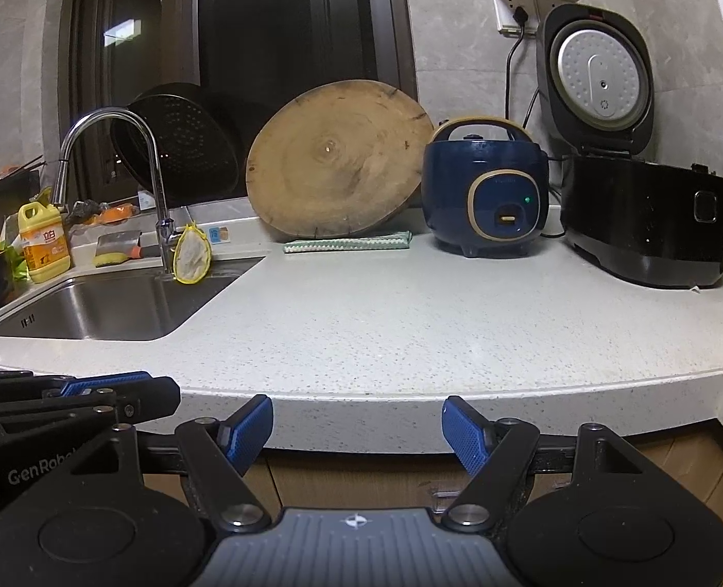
Depth of the spot at (114, 43) from the viewer?
Answer:
848 millimeters
How far away does the spot at (334, 289) sit from the point where this was shot?
Answer:
499 millimeters
Could you check if the spot at (530, 225) is closer to the camera than 1000 millimeters? Return a boolean.
Answer:
true
What distance is the spot at (418, 19) from the camera at?
Answer:
650 millimeters
From this vantage point, how far off is the spot at (568, 462)?
Answer:
80 millimeters
Please determine how far apart the spot at (177, 339) and the spot at (334, 289) are.
Answer:
209 millimeters
